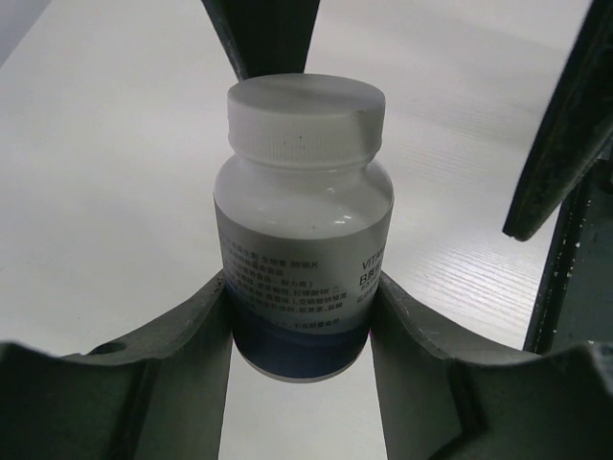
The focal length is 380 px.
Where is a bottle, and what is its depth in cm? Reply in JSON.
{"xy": [303, 194], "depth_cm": 8.9}
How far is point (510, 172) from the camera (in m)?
0.39
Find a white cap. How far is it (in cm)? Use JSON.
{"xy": [292, 120], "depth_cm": 8.0}
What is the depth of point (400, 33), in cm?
44.9
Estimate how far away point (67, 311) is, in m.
0.38
